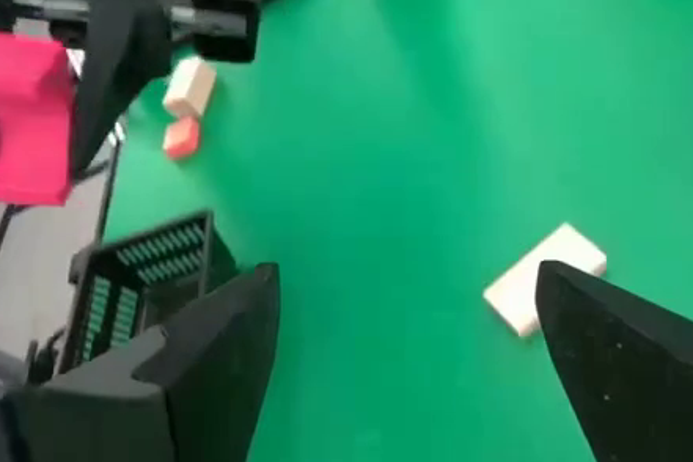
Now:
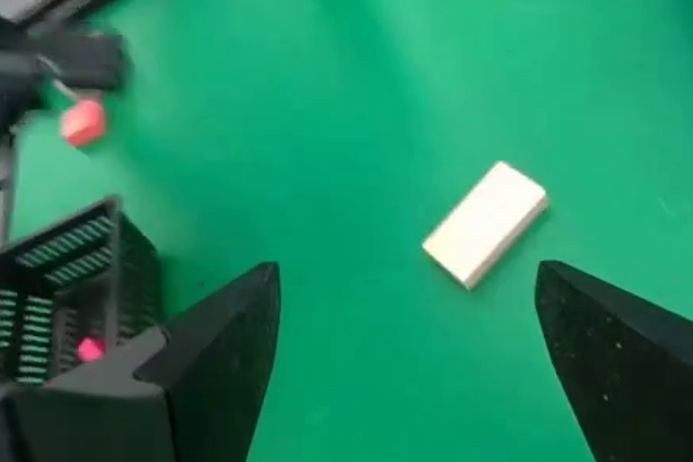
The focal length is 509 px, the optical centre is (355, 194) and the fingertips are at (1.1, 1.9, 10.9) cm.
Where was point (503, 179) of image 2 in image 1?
[566, 241]
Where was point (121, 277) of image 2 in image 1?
[206, 283]
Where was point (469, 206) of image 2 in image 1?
[531, 261]
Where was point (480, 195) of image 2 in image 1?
[543, 252]
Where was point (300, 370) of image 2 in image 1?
[355, 393]
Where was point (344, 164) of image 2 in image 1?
[416, 208]
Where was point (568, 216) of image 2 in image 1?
[625, 282]
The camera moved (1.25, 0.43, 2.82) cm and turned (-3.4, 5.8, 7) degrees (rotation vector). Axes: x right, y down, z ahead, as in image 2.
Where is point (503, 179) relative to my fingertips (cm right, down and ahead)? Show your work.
Match in image 1: (566, 241)
Lens distortion: small, but the shift is too small to rely on once the turn is undone
Depth by eye ≈ 25.8 cm
Right of the camera = (x − centre x) × depth / focal length = (503 − 355) × 25.8 / 509 = 7.5 cm
Down from the camera = (y − centre y) × depth / focal length = (179 − 194) × 25.8 / 509 = -0.8 cm
Offset = (right, down, depth) − fingertips = (7.5, -0.8, 25.8) − (1.1, 1.9, 10.9) = (6.4, -2.7, 14.9) cm
Between the fingers? no
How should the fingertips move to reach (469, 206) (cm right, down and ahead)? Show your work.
Match in image 1: (531, 261)
Lens distortion: small, but the shift is too small to rely on once the turn is undone
Depth by eye ≈ 25.9 cm
Right of the camera = (x − centre x) × depth / focal length = (469 − 355) × 25.9 / 509 = 5.8 cm
Down from the camera = (y − centre y) × depth / focal length = (206 − 194) × 25.9 / 509 = 0.6 cm
Offset = (right, down, depth) − fingertips = (5.8, 0.6, 25.9) − (1.1, 1.9, 10.9) = (4.7, -1.3, 15.0) cm
Between the fingers? no
